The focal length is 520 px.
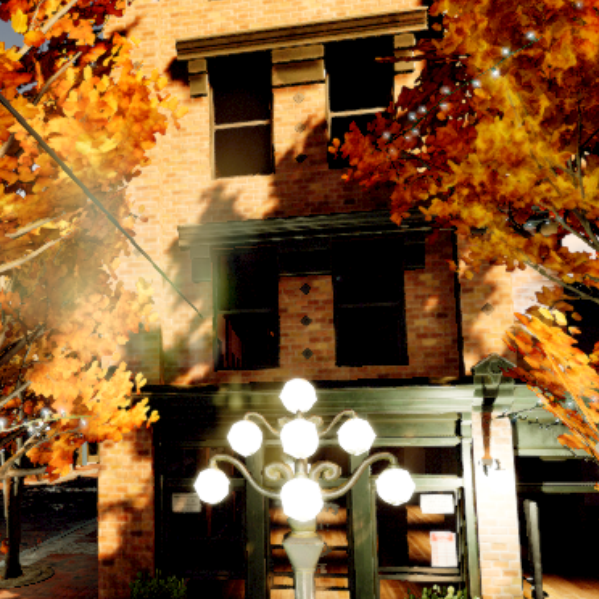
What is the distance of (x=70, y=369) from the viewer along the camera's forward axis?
403cm

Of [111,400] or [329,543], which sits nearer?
[111,400]

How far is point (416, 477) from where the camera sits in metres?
7.30

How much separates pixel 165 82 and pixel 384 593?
9690mm

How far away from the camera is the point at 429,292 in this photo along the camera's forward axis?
25.9ft

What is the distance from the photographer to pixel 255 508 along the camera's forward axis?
23.2ft

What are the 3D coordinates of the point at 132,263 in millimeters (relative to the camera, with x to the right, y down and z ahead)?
(-2567, -532, 7730)

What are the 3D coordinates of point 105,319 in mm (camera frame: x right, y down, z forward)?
(-1592, 168, 4040)

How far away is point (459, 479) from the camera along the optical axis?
7244mm

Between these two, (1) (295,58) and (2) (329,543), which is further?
(2) (329,543)

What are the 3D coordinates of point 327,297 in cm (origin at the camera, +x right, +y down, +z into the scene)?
(36, 1, 787)

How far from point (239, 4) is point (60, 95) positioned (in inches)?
163

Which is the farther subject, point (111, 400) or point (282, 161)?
point (282, 161)

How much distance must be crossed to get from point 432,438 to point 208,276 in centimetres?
401

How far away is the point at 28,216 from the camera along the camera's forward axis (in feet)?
11.3

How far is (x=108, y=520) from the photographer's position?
22.6 ft

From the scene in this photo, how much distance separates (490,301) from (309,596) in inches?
210

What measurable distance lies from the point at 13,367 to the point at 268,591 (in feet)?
15.3

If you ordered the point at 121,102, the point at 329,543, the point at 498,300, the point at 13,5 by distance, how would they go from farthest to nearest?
the point at 329,543, the point at 498,300, the point at 13,5, the point at 121,102

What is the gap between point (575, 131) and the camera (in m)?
3.87

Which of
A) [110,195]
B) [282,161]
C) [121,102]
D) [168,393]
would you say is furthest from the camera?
[282,161]

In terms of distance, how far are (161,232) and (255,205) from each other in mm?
1500

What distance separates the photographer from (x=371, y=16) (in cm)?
863
